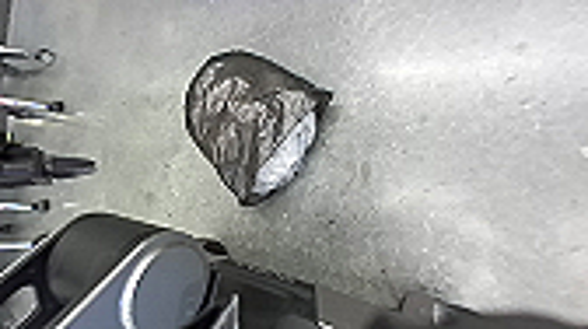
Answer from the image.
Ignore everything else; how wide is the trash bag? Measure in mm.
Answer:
309 mm
